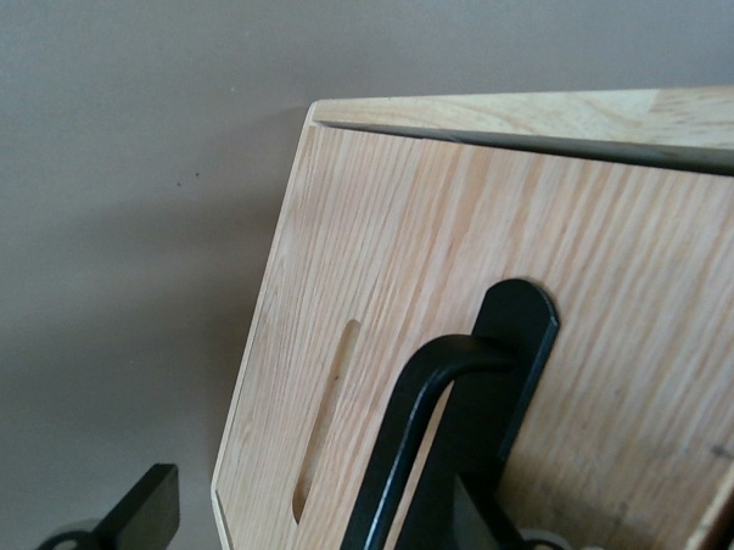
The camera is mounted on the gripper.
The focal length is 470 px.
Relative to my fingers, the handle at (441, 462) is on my right.
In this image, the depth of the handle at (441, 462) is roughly 0.159 m.
